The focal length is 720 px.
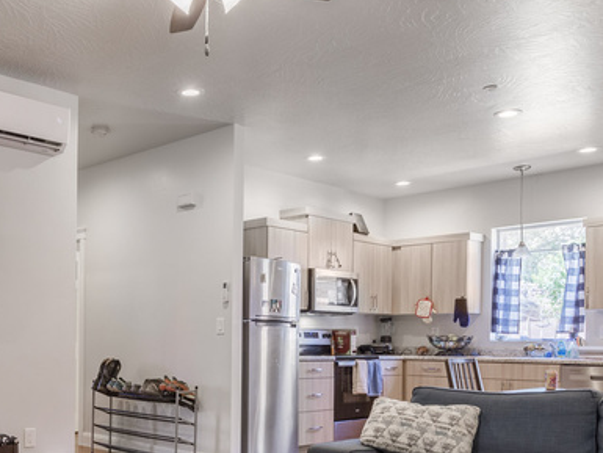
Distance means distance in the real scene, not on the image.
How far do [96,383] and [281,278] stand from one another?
6.09 ft

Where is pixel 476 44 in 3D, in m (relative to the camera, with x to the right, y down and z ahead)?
(0.90, -0.98, 4.64)

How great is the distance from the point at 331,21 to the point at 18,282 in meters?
2.40

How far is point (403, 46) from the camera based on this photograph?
180 inches

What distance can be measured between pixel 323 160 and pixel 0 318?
3.77 metres

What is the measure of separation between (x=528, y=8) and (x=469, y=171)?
3.81 metres

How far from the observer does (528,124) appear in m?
6.33

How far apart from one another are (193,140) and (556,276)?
398 centimetres

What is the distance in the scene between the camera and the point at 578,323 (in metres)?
7.76

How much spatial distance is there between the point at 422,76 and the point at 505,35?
2.11 feet

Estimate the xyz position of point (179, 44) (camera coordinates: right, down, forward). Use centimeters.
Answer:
(-73, -102, 427)

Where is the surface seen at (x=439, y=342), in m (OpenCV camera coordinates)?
(1.40, 1.30, 8.31)

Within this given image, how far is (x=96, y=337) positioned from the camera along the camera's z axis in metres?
6.63

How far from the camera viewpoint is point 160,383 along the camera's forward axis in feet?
19.0

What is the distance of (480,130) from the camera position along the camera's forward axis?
6452 millimetres

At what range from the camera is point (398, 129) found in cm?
628

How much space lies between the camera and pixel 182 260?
19.7 feet

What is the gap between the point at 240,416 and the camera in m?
5.68
